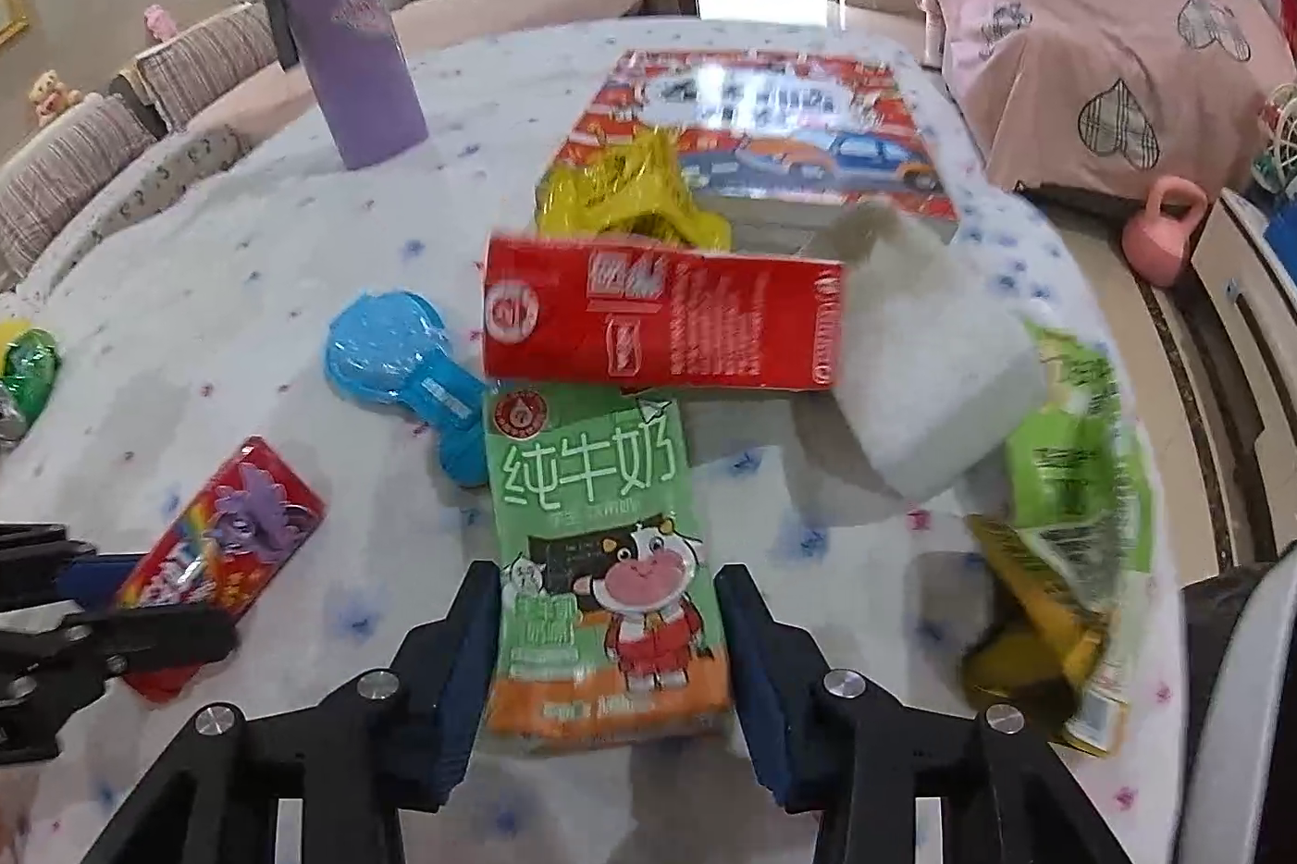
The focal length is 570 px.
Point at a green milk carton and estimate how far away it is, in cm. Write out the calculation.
Position in the image: (588, 497)
Endpoints: (500, 566), (706, 564)
Apparent size = sqrt((706 - 500)^2 + (566 - 564)^2) = 206 px
True size ≈ 4.1 cm
Depth = focal length * true size / apparent size = 570 * 4.1 / 206 = 11.3 cm
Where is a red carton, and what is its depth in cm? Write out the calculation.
Position in the image: (663, 327)
Endpoints: (656, 386), (665, 245)
Apparent size = sqrt((665 - 656)^2 + (386 - 245)^2) = 141 px
True size ≈ 3.0 cm
Depth = focal length * true size / apparent size = 570 * 3.0 / 141 = 12.1 cm
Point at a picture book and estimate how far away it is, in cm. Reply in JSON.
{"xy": [773, 118], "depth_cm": 21.8}
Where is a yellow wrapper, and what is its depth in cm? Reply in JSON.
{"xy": [625, 191], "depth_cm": 15.7}
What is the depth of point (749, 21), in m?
0.408
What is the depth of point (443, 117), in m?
0.345
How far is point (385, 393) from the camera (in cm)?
17.9
